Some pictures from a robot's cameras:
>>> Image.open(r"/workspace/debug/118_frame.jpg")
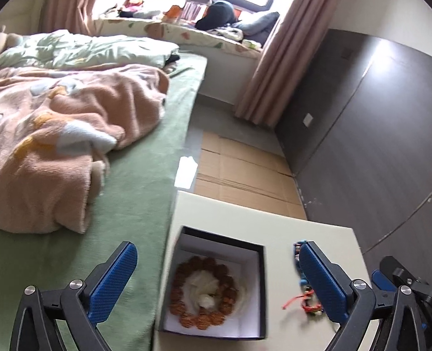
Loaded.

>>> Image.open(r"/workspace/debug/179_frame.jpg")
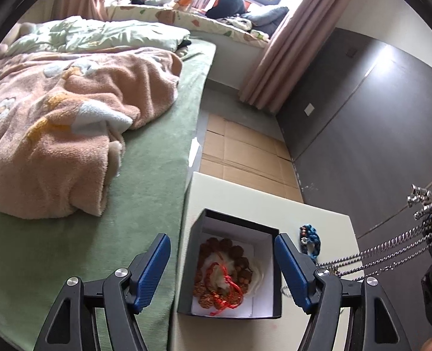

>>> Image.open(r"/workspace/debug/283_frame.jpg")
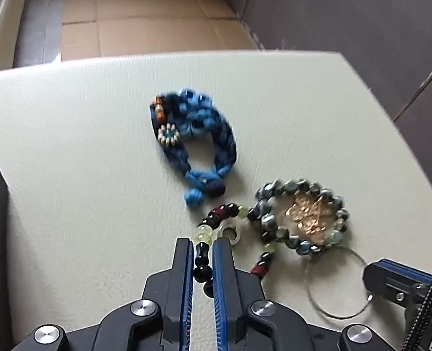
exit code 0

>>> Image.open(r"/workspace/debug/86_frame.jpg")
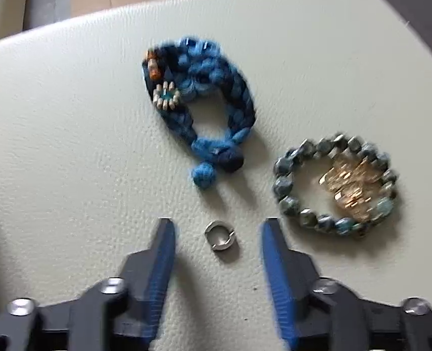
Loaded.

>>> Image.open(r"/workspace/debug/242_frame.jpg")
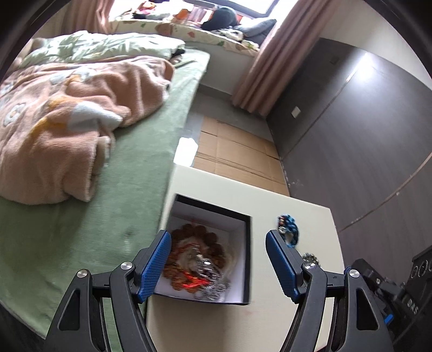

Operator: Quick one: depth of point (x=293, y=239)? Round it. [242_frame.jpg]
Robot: 29 centimeters
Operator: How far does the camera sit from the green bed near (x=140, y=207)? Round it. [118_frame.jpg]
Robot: 27 centimeters
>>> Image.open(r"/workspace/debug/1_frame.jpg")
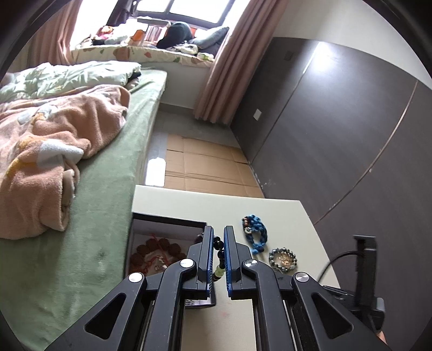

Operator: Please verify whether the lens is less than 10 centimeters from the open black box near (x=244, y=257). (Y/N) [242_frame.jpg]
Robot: N
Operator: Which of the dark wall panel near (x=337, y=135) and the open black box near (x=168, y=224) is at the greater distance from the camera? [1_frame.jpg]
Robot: the dark wall panel
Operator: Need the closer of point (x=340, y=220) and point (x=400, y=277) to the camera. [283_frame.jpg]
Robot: point (x=400, y=277)
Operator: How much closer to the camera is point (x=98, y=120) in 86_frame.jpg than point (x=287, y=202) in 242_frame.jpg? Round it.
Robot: 20 centimeters
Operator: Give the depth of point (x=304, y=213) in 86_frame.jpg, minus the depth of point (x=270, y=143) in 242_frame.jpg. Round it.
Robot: -128 centimeters
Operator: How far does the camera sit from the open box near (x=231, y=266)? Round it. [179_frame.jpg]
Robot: 21 centimeters
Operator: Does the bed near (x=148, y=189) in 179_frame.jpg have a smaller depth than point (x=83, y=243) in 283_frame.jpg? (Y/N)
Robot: N
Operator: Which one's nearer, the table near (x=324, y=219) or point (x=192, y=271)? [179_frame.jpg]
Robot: point (x=192, y=271)
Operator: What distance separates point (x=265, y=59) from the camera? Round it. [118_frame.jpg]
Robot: 127 centimeters
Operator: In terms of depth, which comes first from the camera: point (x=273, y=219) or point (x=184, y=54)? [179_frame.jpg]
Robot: point (x=273, y=219)
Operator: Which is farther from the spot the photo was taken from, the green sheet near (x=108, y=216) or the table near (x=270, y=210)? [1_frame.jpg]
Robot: the table
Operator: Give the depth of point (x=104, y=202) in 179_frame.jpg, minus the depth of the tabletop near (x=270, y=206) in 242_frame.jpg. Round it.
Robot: -12 centimeters
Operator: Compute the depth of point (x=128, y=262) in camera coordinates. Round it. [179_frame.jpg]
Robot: 18 centimeters
